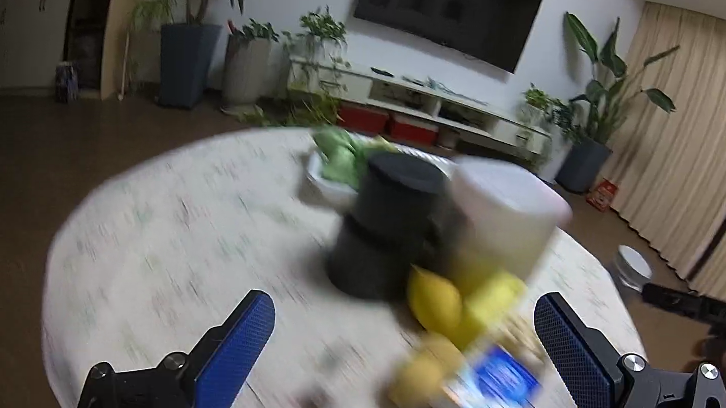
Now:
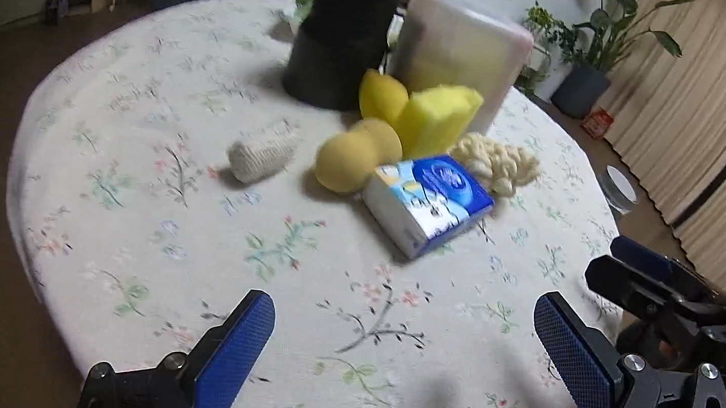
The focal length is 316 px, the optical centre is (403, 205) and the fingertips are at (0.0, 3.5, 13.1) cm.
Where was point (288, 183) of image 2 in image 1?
[365, 404]
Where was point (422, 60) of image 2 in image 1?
[467, 251]
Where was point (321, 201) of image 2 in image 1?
out of view
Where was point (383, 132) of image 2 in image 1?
[447, 353]
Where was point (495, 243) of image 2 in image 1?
out of view
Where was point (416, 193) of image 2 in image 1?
[480, 404]
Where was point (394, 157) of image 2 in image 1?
[456, 369]
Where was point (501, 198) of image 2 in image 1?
[545, 371]
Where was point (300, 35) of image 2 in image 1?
[344, 232]
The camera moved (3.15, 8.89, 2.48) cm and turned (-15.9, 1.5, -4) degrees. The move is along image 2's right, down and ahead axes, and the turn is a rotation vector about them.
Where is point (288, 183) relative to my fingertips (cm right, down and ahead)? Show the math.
Match in image 1: (365, 404)
Lens distortion: too large to triangulate
Estimated depth ≈ 18.1 cm
Right of the camera ≈ -7.0 cm
Down from the camera ≈ -1.3 cm
Offset = (right, down, depth) - fingertips = (-7.0, -1.3, 18.1) - (0.0, 3.5, 13.1) = (-7.0, -4.8, 5.0) cm
Would the fingertips close on that exact spot? no
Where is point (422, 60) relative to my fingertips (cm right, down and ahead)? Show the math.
Match in image 1: (467, 251)
Lens distortion: too large to triangulate
Estimated depth ≈ 23.9 cm
Right of the camera ≈ 1.5 cm
Down from the camera ≈ -11.9 cm
Offset = (right, down, depth) - fingertips = (1.5, -11.9, 23.9) - (0.0, 3.5, 13.1) = (1.5, -15.4, 10.8) cm
Would the fingertips close on that exact spot? no
